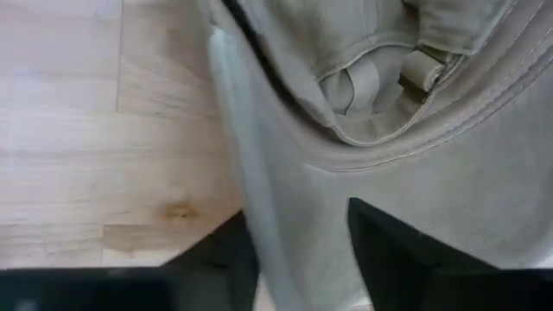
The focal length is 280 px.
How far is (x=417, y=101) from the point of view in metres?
0.141

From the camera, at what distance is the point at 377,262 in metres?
0.080

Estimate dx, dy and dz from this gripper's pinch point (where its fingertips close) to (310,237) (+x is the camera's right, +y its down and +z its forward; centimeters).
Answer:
(0.5, 1.9, 2.7)

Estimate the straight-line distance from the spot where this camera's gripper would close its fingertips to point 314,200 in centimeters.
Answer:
2.9

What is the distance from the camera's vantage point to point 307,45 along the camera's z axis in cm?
12.1

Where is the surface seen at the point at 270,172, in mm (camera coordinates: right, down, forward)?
(-4, 6, 122)

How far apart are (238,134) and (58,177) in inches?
2.99

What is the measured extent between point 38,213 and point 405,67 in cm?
17.5

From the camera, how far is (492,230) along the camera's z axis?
18.4 centimetres

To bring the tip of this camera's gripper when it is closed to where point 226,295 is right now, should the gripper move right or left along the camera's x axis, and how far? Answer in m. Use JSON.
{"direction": "left", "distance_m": 0.021}

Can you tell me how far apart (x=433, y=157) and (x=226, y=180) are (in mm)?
120

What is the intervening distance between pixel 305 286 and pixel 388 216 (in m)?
0.073

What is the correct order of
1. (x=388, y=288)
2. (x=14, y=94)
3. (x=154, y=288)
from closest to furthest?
(x=154, y=288)
(x=388, y=288)
(x=14, y=94)

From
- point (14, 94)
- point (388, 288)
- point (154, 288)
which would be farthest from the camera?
point (14, 94)

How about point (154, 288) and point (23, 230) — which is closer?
point (154, 288)

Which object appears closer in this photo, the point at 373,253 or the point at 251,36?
the point at 373,253

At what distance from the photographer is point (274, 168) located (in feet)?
0.404

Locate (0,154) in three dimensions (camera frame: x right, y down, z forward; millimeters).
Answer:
(-107, -2, 107)

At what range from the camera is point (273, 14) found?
0.112 meters

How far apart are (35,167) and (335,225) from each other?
0.437ft

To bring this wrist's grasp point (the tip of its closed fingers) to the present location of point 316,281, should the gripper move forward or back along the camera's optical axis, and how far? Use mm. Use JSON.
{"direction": "forward", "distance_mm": 33}

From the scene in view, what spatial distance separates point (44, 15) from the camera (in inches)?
4.19

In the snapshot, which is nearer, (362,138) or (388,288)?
(388,288)

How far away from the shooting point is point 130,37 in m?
0.115

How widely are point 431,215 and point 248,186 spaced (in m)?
0.117

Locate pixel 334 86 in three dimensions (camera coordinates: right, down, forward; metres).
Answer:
(0.026, -0.033, 0.129)

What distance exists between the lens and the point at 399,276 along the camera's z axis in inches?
2.70
